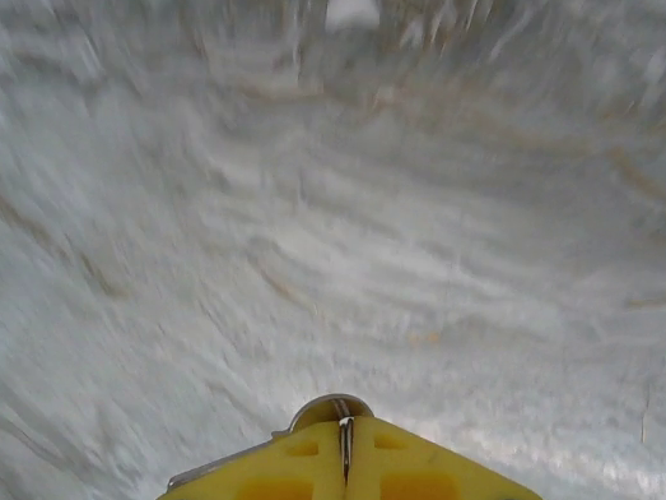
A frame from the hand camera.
camera to the surface at (x=87, y=70) distance pls 237 mm.
Estimate the camera's range to the surface at (x=513, y=73). 167 mm.
Q: distance between the surface at (x=87, y=70) and the surface at (x=178, y=109)? 57 mm.
Is the surface at (x=415, y=10) at a shallower depth than the surface at (x=178, y=109)? Yep.
what depth is the surface at (x=341, y=216) at 194 mm.
Find the distance between the surface at (x=284, y=255) and the camera. 204 mm.
What depth does the camera see the surface at (x=274, y=197) at? 204 mm.
